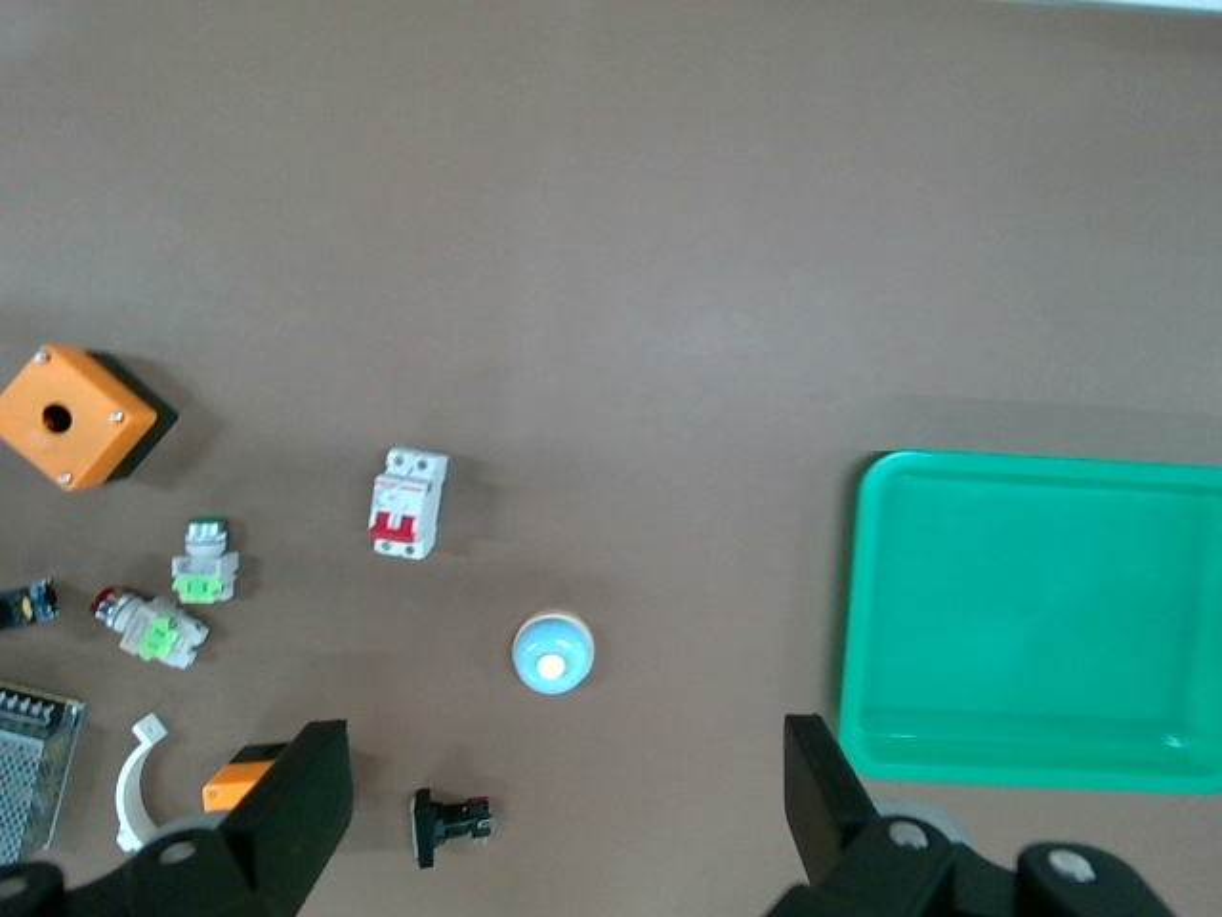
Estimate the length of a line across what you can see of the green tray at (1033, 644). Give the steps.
Real size ≈ 26.3 cm
Edge pixels: (1029, 784), (1045, 459)
Size in the image = √((1045 - 1029)² + (784 - 459)²) = 325 px
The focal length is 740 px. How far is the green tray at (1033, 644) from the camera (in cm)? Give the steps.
Distance from the camera = focal length × real size / size in the image = 740 × 26.3 / 325 = 59.9 cm
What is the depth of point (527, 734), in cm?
60.7
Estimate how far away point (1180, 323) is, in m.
0.58
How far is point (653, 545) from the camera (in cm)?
59.4
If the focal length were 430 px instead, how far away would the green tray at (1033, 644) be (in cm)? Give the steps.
Distance from the camera = focal length × real size / size in the image = 430 × 26.3 / 325 = 34.8 cm
